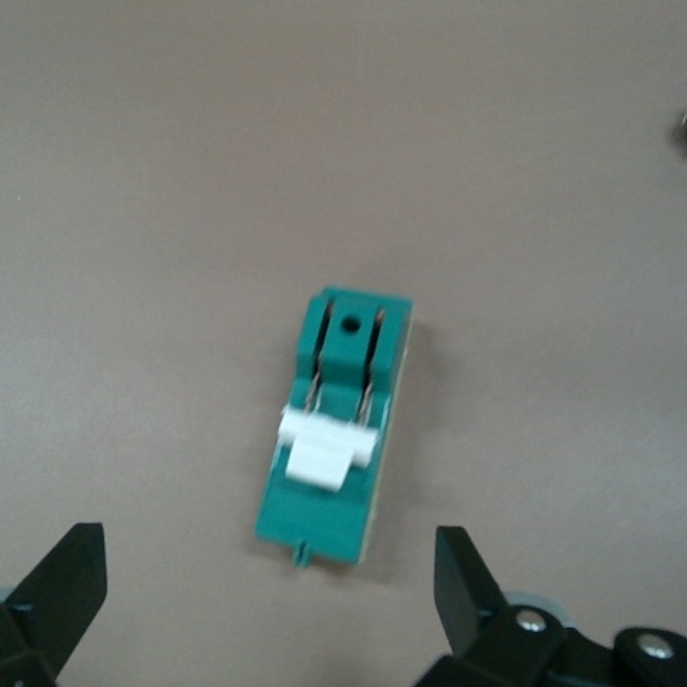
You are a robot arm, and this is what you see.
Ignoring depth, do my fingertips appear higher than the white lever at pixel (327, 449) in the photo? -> No
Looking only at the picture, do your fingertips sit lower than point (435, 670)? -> No
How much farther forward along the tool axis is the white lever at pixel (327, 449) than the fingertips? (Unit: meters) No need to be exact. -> About 0.05 metres
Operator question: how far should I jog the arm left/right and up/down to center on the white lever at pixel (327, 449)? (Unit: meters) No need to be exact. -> 0.02 metres right, then 0.02 metres up
